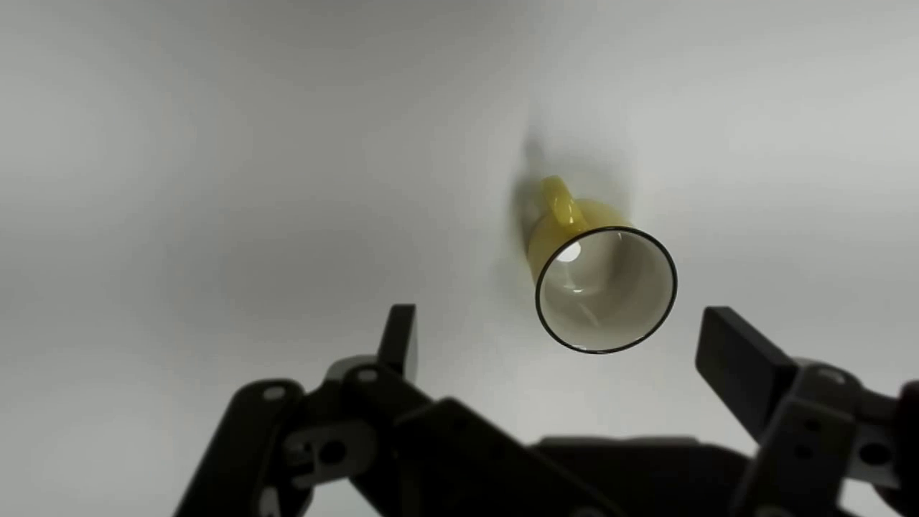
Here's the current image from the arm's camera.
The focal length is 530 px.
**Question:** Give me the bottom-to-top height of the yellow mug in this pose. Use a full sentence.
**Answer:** The yellow mug rises 3.7 inches from the table.

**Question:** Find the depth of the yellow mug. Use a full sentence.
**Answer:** From the lens, the yellow mug is about 17.2 inches away.

